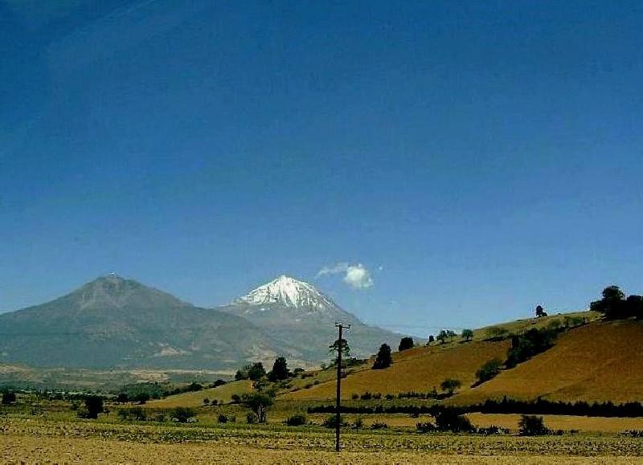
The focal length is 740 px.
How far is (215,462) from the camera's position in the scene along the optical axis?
5456 cm

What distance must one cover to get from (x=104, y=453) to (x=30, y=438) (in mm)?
18231

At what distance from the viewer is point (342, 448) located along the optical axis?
233ft

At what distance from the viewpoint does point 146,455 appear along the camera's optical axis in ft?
192

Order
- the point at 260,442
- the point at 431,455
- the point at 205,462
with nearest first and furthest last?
the point at 205,462 → the point at 431,455 → the point at 260,442

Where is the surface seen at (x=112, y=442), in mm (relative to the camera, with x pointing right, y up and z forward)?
(-20338, -20534, 71812)

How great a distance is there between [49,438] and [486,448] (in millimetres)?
43737

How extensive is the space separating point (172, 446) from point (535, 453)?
33.9 m

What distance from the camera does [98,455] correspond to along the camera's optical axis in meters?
57.4

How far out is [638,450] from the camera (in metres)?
72.1

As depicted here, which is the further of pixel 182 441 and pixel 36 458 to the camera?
pixel 182 441

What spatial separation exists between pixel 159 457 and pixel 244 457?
6.68m

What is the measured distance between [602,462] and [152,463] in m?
35.4

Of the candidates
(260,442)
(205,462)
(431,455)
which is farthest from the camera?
(260,442)

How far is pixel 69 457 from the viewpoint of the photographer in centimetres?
5531

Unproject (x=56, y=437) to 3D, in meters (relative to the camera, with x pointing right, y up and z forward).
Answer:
(-27.38, -21.19, 76.12)

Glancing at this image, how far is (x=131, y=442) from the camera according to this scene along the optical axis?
73.9m

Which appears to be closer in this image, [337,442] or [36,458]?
[36,458]

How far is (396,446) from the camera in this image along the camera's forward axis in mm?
74125

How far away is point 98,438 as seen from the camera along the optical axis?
3014 inches

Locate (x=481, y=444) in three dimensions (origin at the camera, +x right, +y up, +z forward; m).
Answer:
(17.02, -22.64, 78.56)

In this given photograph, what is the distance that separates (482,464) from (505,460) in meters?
5.75

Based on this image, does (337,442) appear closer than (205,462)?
No
